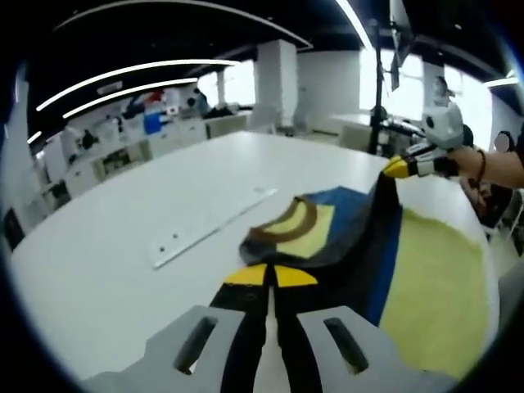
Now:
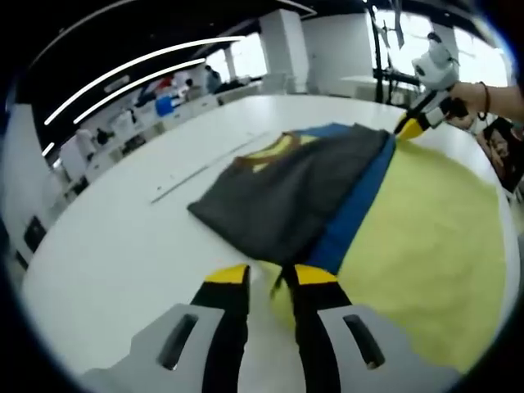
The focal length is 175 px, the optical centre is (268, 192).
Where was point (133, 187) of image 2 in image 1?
[124, 233]
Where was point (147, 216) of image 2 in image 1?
[153, 287]
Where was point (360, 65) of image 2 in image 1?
[348, 103]
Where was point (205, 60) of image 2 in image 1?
[198, 80]
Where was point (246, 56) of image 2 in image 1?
[238, 82]
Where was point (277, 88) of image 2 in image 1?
[267, 121]
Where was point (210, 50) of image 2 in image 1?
[203, 71]
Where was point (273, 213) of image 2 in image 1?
hidden
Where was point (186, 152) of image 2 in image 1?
[184, 200]
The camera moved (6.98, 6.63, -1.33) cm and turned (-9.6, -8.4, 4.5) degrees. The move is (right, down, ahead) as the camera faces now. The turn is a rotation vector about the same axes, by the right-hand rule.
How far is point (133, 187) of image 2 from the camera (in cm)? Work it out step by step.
Same point in image 1: (124, 233)
Lens distortion: too large to triangulate
Depth by eye ≈ 31.0 cm
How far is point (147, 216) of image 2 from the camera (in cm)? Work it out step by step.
Same point in image 1: (153, 287)
Lens distortion: too large to triangulate
Depth by eye ≈ 21.6 cm
